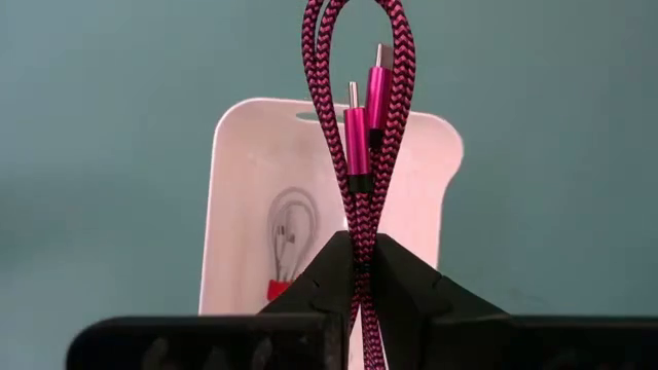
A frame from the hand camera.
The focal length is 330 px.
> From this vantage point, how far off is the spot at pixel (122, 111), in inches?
8.8
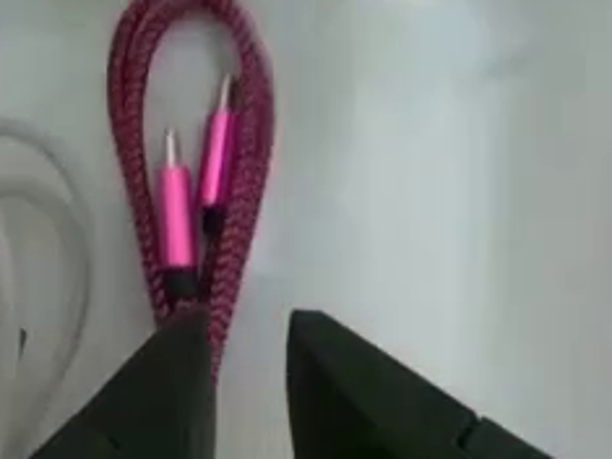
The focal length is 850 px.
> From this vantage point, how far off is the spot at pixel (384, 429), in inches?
3.0
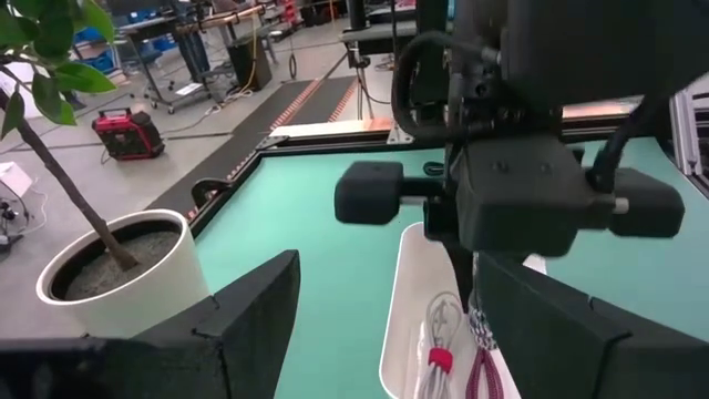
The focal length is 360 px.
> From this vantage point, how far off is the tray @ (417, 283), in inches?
15.7
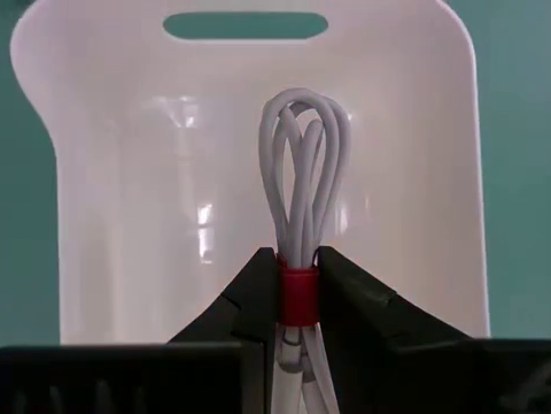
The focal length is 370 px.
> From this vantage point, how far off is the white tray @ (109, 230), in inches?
6.8
